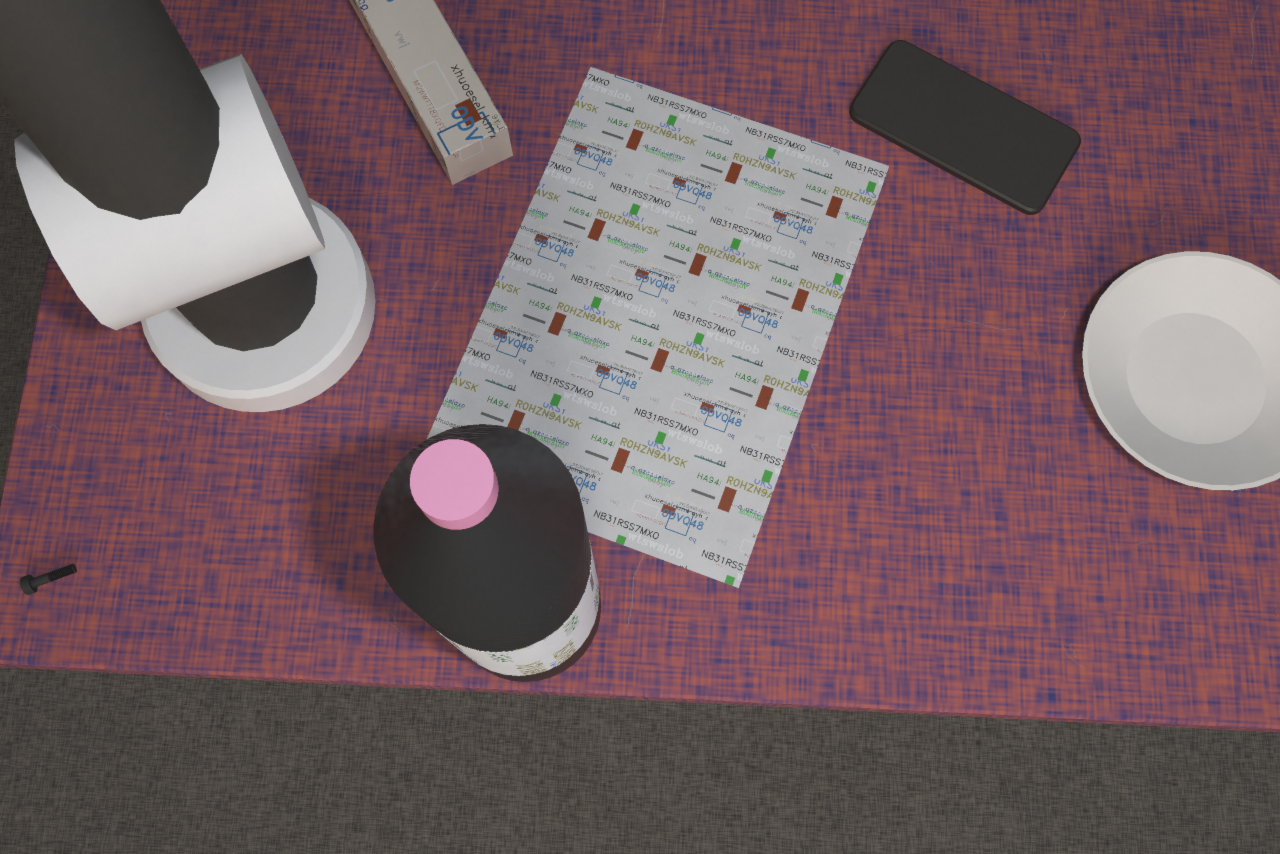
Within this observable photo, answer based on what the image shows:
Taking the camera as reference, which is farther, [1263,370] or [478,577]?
[1263,370]

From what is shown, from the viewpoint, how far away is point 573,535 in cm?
52.4

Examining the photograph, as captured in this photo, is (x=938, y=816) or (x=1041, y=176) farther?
(x=938, y=816)

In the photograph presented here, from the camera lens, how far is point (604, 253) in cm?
81.9

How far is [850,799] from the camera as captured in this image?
4.740 ft

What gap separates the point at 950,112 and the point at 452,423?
0.383 metres

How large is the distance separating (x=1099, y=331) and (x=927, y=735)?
798 millimetres

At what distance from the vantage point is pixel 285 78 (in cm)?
85.6

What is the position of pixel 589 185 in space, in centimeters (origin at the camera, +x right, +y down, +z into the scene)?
(-3.3, -15.8, 83.3)

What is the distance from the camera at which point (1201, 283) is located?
79.8 cm

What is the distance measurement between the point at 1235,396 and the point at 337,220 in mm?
565

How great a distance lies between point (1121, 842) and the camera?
56.35 inches

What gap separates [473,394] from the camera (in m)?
0.792

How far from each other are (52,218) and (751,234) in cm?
41.5

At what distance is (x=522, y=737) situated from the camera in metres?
1.465

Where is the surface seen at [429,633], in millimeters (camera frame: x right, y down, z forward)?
(-124, 122, 751)

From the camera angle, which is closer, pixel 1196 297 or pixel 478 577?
pixel 478 577
